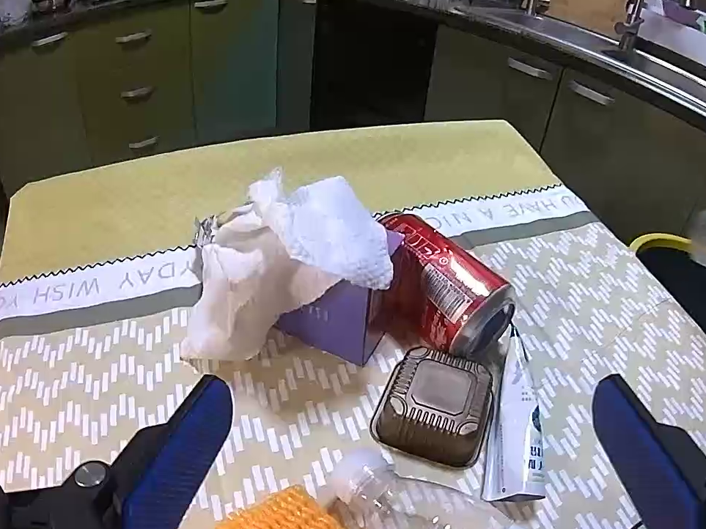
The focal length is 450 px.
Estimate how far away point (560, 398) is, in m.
0.29
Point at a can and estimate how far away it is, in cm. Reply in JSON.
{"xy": [457, 304], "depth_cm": 28.0}
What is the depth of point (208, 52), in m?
1.53
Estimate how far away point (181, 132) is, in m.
1.64
